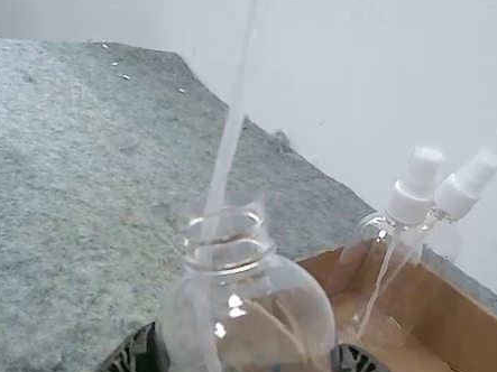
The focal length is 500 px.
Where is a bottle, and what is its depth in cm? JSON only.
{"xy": [244, 305], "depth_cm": 11.3}
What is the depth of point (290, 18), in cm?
58.5
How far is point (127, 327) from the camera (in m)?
0.298
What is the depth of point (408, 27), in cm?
49.3
